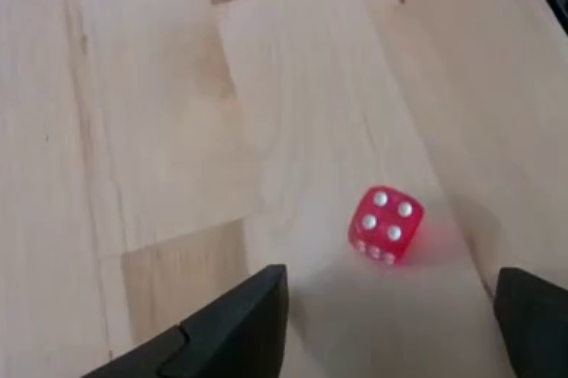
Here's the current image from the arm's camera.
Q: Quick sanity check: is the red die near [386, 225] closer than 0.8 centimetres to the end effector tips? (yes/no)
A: No.
